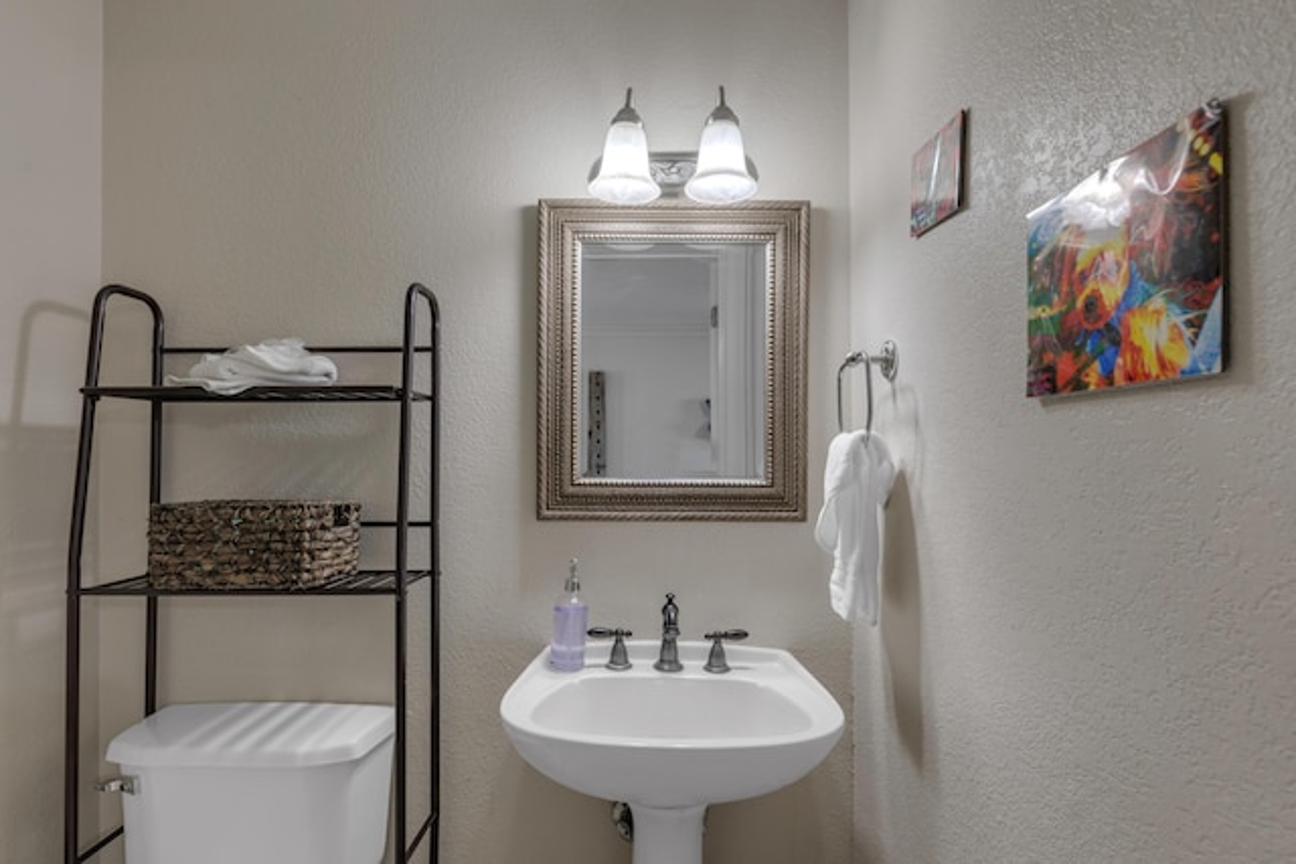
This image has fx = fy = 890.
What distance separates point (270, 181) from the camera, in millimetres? Depth: 1688 mm.
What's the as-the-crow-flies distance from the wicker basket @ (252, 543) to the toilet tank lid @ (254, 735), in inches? I get 13 in.
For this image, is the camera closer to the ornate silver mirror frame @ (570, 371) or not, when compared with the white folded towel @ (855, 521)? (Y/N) N
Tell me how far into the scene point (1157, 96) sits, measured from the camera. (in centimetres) 88 cm.
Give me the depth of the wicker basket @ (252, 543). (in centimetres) 144 cm.
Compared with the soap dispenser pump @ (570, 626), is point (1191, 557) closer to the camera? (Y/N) Y
